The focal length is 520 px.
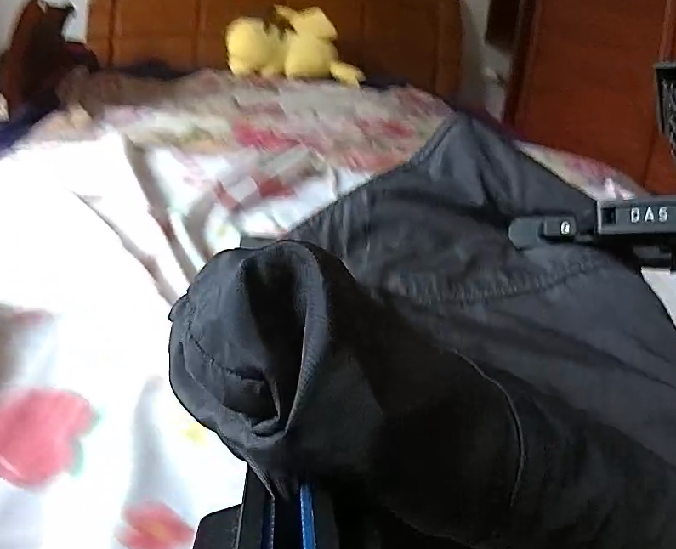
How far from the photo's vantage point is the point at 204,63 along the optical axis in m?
1.81

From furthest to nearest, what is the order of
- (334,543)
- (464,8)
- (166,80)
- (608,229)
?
(464,8) > (166,80) > (608,229) > (334,543)

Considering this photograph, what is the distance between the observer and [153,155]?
3.353ft

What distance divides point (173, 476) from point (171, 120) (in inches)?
50.38

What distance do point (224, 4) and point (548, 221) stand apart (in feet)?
6.14

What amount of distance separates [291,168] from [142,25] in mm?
1216

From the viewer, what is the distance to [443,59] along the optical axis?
6.530 feet

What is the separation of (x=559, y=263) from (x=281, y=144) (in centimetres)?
100.7

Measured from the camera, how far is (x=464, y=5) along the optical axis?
6.492 feet

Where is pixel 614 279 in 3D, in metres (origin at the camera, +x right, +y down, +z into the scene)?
(0.140, -0.001, 0.241)

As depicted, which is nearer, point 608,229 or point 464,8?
point 608,229

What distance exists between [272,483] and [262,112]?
5.051 feet

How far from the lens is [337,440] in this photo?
100 mm

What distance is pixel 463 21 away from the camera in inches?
79.08

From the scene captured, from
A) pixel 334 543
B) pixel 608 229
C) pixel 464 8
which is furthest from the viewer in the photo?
pixel 464 8

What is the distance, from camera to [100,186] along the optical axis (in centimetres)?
81.3

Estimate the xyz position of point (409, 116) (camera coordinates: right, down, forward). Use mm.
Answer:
(237, -514, 1656)

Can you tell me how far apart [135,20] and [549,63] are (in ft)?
4.96

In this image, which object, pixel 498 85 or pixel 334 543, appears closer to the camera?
pixel 334 543

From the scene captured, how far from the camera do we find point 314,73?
1724 millimetres

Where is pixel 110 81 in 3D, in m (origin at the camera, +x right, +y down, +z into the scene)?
(-0.723, -0.656, 1.540)

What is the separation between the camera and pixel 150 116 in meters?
1.40
